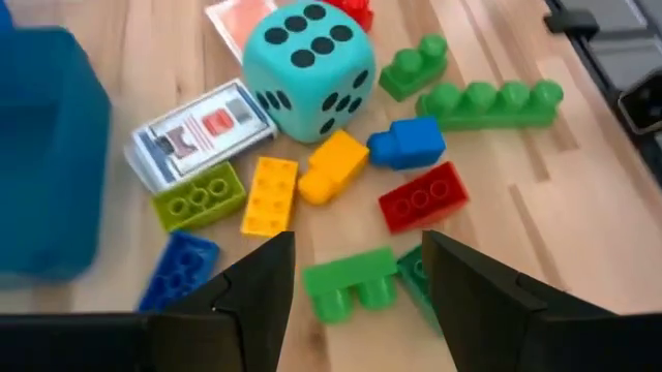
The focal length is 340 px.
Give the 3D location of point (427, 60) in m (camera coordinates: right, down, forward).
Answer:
(0.088, -0.119, 0.309)

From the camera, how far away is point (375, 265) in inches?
8.98

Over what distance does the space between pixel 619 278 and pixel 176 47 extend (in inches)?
17.75

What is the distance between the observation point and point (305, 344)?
23.4 centimetres

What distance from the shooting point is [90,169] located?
253 mm

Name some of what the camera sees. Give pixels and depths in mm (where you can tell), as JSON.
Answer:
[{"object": "red brick", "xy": [423, 196], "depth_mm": 257}, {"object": "green brick", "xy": [350, 286]}, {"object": "yellow brick", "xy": [271, 194], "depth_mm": 257}]

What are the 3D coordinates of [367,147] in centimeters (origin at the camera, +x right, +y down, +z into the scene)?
(2.9, -3.5, 28.4)

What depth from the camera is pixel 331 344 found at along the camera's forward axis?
0.772 ft

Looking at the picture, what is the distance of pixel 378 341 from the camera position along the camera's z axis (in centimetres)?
23.8

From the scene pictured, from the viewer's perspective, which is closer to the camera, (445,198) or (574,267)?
(445,198)

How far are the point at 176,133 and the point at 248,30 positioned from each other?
131 mm

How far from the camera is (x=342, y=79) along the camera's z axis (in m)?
0.239

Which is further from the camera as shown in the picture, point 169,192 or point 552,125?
point 552,125

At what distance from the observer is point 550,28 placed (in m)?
0.378

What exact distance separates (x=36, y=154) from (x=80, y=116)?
0.254 ft

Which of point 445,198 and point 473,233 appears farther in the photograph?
point 473,233

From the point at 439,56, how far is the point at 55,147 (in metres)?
0.307

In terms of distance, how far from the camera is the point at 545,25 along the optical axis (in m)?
0.383
